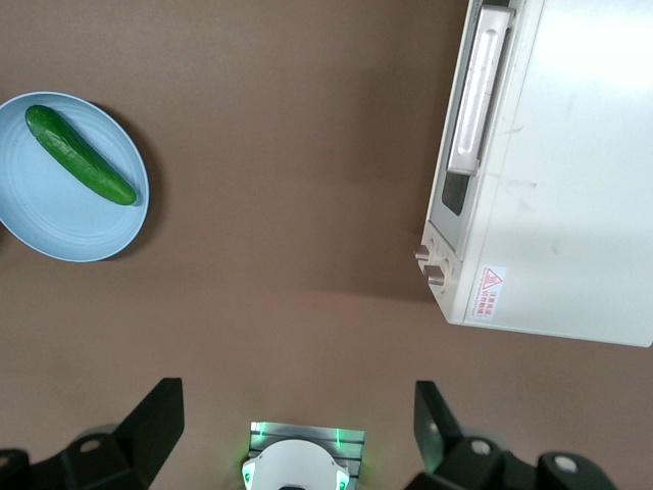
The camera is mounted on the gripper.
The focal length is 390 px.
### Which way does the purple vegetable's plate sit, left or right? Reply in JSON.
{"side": "left", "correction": "the vegetable is green, not purple"}

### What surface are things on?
A plain brown surface

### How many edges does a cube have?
A cube has twelve edges.

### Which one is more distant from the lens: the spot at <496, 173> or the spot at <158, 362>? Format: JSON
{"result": "spot at <158, 362>"}

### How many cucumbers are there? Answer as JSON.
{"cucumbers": 1}

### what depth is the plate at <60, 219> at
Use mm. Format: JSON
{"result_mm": 554}

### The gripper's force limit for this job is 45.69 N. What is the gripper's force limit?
45.69 N

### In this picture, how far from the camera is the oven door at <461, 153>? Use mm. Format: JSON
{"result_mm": 343}

